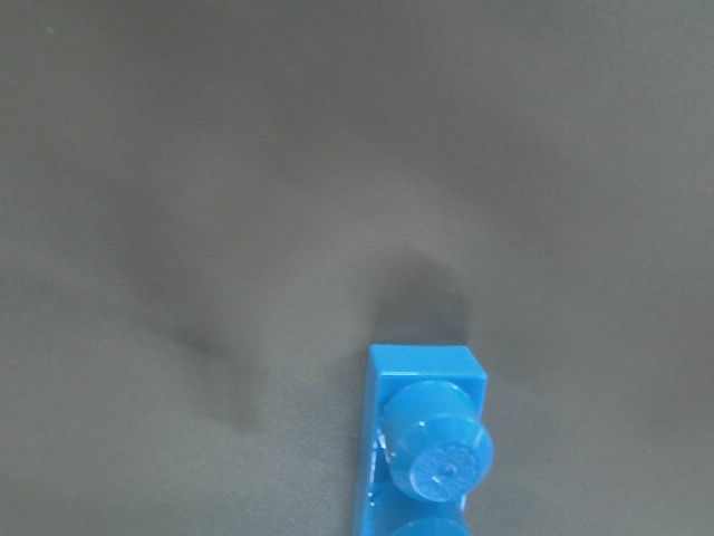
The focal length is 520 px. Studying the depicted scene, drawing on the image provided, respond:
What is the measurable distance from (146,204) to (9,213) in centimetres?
3.6

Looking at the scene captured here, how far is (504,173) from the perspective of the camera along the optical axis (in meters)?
0.149

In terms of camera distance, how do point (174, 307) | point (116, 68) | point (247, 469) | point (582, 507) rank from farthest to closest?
1. point (582, 507)
2. point (247, 469)
3. point (174, 307)
4. point (116, 68)

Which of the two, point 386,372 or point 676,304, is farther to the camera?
point 676,304

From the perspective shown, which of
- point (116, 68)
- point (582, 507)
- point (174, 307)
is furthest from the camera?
point (582, 507)

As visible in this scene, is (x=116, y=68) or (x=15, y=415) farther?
(x=15, y=415)

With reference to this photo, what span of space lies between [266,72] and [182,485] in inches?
5.21

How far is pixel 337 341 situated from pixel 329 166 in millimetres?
53

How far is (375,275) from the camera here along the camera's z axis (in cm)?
15.5

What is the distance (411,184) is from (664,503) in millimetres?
161

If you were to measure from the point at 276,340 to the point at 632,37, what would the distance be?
13.2 centimetres

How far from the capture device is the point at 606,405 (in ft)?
0.592

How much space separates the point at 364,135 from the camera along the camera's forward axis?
0.142m

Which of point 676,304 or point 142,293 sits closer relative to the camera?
point 142,293

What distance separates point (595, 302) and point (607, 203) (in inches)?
1.26

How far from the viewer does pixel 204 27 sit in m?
0.129

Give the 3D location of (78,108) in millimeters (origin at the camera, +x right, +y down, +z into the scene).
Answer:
(-71, -41, 132)

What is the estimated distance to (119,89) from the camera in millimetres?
131

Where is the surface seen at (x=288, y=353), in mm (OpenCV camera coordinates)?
(-21, 25, 160)

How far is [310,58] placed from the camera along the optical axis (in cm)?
13.4

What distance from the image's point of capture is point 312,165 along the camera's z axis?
14.3cm

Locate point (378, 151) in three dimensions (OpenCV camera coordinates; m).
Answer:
(0.006, -0.033, 0.144)

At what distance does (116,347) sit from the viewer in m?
0.153
